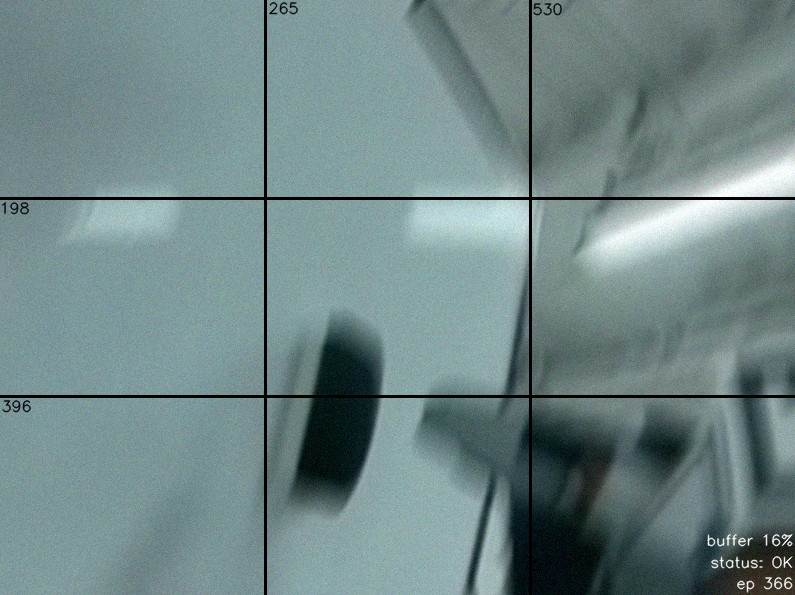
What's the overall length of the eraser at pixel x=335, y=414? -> Approx. 110 mm.
